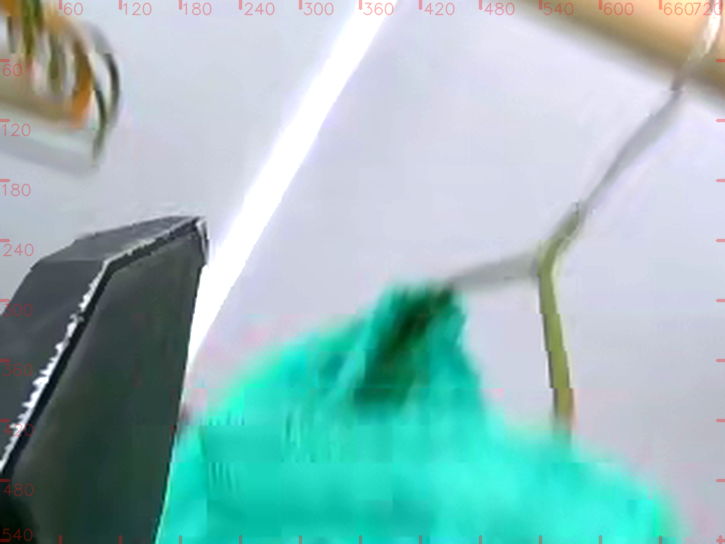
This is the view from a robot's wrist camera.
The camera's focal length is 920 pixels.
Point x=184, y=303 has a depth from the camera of 10.0 cm.
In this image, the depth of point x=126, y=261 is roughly 8.1 cm.
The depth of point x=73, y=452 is 6.9 cm.
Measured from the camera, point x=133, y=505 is 8.1 cm away.
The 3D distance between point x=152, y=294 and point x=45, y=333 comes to 1.6 cm.
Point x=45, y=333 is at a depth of 7.2 cm.
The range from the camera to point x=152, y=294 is 8.7 cm.
